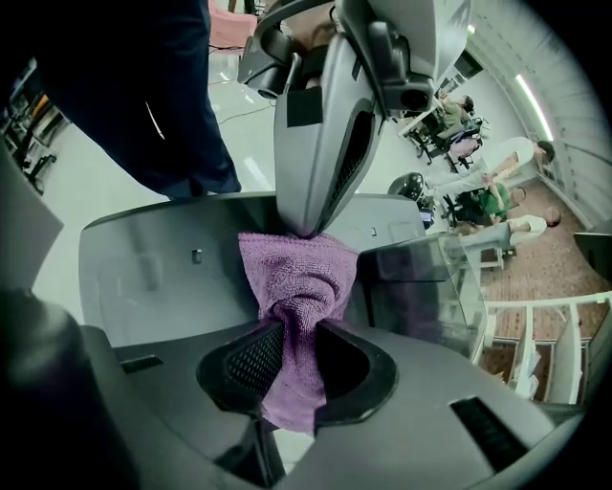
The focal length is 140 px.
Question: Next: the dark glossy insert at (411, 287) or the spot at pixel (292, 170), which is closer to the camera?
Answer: The nearer one is the spot at pixel (292, 170).

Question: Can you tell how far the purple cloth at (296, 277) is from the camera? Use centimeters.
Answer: The purple cloth at (296, 277) sits about 10.0 cm away.

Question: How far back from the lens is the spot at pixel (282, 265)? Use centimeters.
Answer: 10.2 cm or so.

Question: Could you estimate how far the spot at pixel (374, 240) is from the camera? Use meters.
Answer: The camera is 0.174 m from the spot at pixel (374, 240).

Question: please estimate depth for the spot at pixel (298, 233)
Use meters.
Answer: Close to 0.101 m.

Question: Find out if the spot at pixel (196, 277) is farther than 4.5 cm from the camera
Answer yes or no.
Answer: Yes

